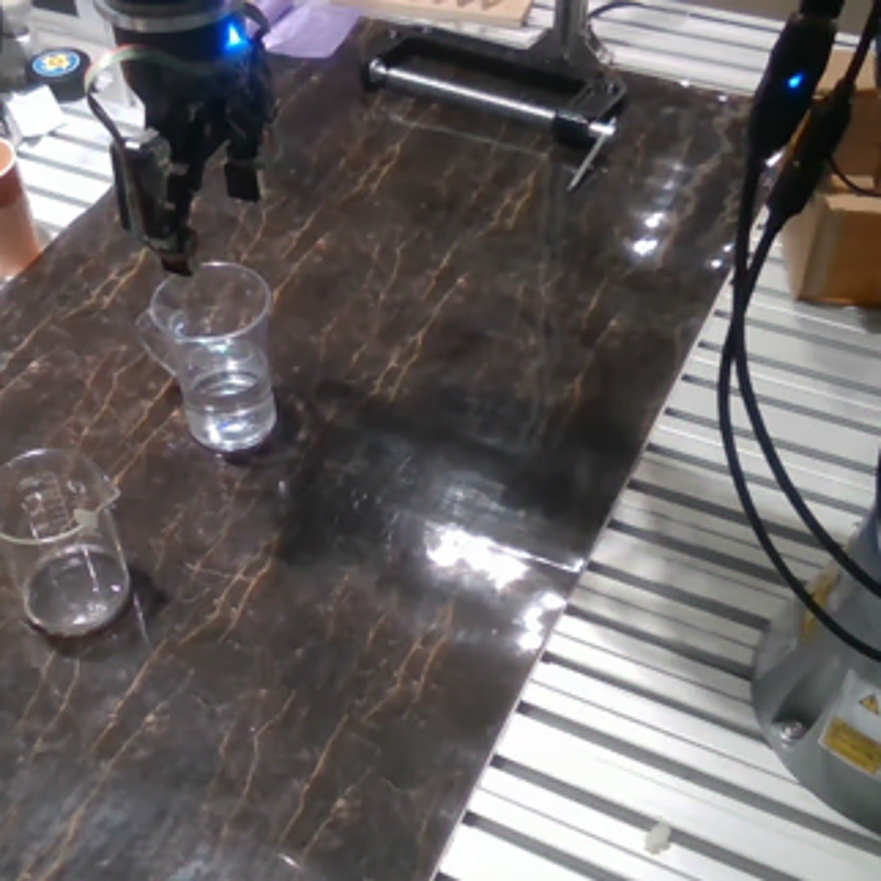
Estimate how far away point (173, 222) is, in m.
0.768
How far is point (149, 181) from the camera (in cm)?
73.1
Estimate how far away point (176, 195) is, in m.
0.764
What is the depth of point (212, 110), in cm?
76.8
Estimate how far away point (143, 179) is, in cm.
73.0
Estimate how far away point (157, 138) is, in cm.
73.7
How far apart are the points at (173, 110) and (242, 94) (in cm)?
10.8
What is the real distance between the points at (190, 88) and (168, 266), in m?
0.120
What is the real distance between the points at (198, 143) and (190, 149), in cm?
0.6
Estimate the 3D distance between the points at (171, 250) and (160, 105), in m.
0.093
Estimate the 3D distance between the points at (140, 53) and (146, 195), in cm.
7.9
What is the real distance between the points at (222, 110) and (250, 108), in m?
0.070
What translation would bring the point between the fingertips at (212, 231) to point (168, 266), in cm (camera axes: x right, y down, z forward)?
-2.2, 3.1, -4.0
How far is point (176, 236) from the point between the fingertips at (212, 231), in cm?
5.7
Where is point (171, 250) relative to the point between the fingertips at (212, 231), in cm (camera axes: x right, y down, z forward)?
-1.9, 2.3, -5.2
